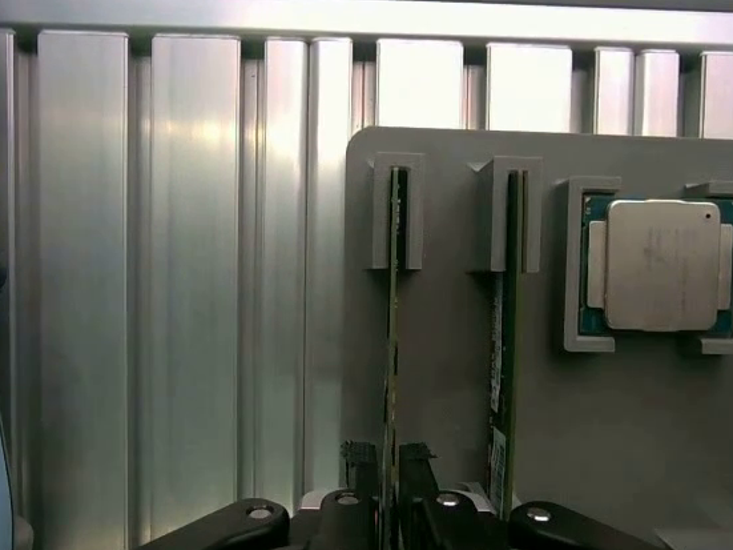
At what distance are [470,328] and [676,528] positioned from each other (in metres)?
0.11

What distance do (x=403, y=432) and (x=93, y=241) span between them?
12.9 centimetres

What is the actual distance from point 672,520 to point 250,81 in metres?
0.22

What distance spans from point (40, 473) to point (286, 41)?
179mm

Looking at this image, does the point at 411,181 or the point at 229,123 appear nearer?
the point at 411,181

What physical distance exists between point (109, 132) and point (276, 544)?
0.15 meters

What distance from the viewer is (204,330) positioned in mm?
188

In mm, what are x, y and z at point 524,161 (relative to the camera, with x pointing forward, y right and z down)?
(161, 48, -34)

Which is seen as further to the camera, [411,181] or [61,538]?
[61,538]

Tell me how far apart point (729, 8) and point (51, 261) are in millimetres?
266

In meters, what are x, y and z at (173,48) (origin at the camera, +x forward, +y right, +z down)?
(0.188, -0.068, -0.080)

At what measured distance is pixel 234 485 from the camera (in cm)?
18.7

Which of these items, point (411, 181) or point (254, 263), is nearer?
point (411, 181)

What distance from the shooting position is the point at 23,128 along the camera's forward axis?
7.33 inches

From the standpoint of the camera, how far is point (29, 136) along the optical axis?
186 millimetres

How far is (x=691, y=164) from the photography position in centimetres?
18.6

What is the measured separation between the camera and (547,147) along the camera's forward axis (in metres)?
0.18

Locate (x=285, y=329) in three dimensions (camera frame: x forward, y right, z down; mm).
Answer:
(189, -29, 20)

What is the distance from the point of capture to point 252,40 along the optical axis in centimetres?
19.1

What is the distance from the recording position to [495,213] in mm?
160

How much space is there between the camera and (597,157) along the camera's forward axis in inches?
7.29
